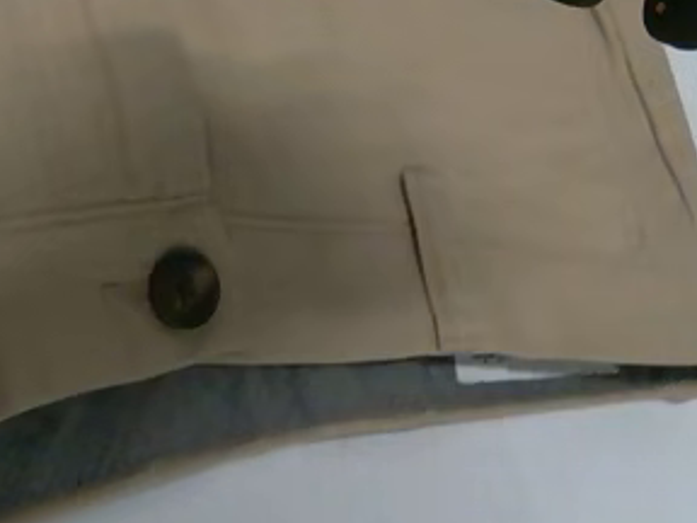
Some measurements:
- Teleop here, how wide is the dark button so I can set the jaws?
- 2 cm.
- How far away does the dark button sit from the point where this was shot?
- 22 cm.
